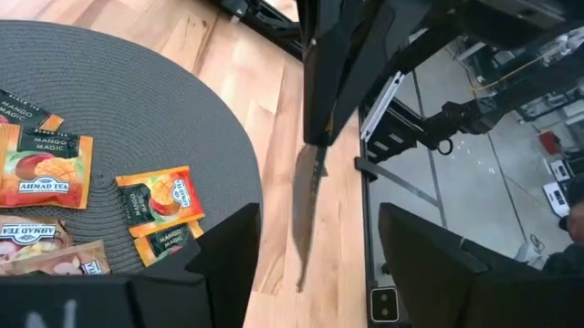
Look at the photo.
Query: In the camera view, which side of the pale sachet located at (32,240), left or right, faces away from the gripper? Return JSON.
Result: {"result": "left"}
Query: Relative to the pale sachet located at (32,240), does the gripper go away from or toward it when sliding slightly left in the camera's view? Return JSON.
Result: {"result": "toward"}
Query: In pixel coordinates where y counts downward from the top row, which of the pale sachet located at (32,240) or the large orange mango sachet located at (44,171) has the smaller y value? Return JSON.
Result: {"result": "the large orange mango sachet"}
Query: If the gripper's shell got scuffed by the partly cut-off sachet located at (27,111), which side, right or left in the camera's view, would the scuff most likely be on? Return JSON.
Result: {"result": "left"}
